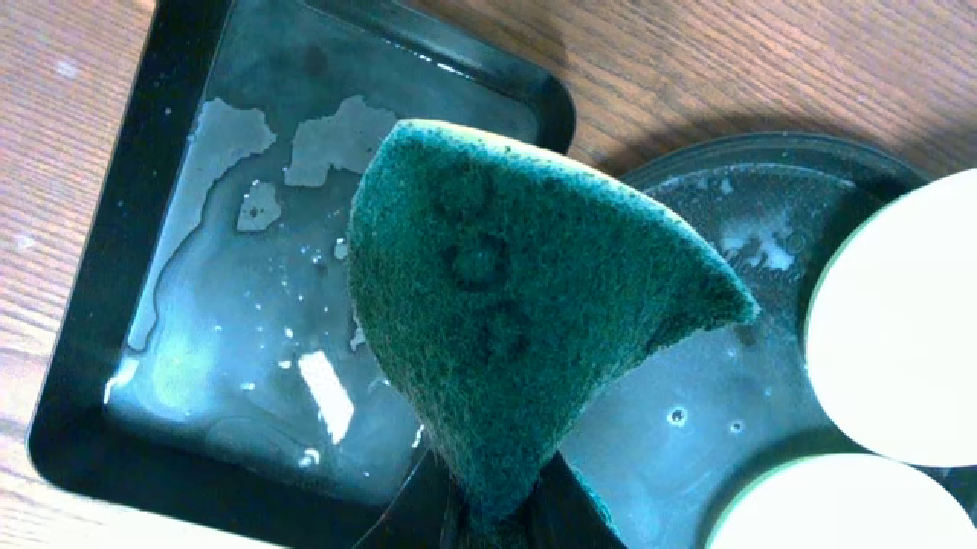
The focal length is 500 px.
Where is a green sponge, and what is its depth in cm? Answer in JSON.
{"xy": [535, 275], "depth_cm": 6.7}
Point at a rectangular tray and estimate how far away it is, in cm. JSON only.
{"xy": [225, 421], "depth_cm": 27.8}
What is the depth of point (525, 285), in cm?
6.7
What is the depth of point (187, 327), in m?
0.267
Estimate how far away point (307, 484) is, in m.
0.290
